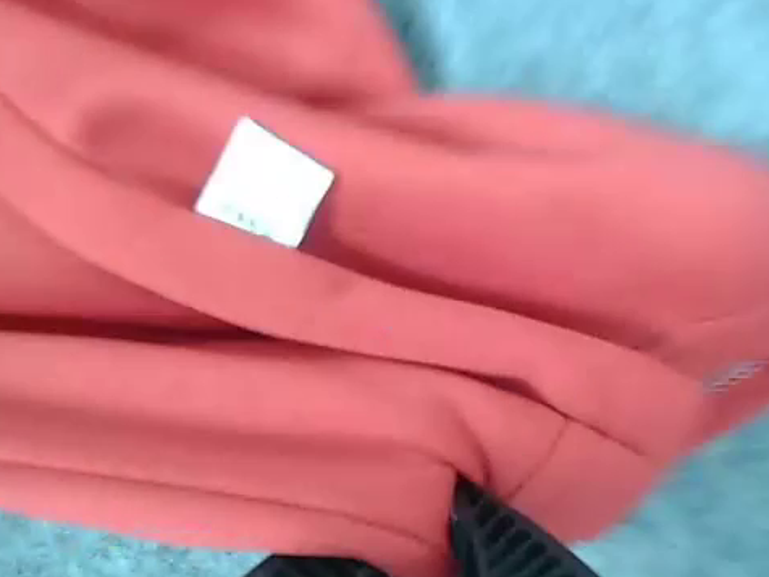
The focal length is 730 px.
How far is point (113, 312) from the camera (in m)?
0.13
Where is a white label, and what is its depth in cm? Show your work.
Location: (264, 181)
Endpoints: (245, 230), (288, 144)
Size in the image = sqrt((288 - 245)^2 + (230 - 144)^2) = 96 px
Physical size ≈ 1.6 cm
Distance from the camera = focal length * physical size / size in the image = 730 * 1.6 / 96 = 12.2 cm
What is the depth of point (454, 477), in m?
0.13
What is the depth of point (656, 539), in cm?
16.8
